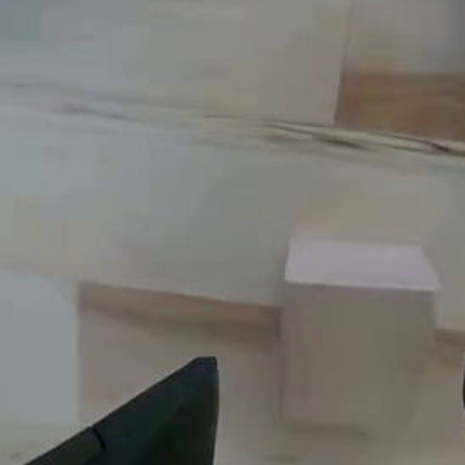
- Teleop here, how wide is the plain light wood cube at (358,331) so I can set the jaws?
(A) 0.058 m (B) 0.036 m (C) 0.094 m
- B
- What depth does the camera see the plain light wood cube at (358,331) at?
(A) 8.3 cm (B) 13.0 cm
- B
